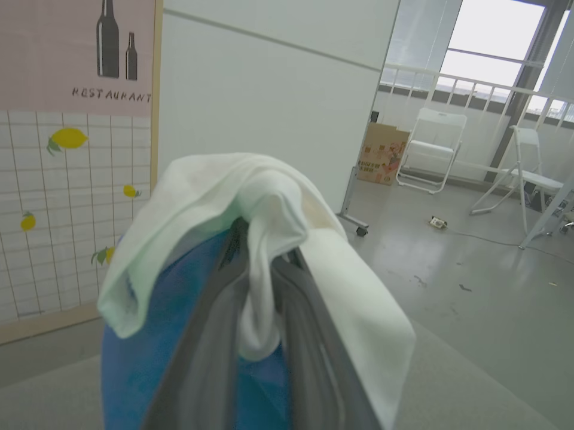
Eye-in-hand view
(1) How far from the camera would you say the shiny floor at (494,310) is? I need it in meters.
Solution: ~1.48 m
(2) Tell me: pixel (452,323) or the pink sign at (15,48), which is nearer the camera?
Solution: the pink sign at (15,48)
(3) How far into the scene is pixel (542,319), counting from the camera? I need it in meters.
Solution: ~1.50 m
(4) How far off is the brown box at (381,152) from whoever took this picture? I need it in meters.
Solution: ~2.96 m
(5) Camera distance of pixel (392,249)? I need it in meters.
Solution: ~1.84 m
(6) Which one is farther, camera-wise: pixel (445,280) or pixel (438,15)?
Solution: pixel (438,15)
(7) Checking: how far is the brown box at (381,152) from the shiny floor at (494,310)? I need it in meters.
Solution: ~1.83 m
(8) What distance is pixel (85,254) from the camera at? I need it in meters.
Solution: ~0.71 m
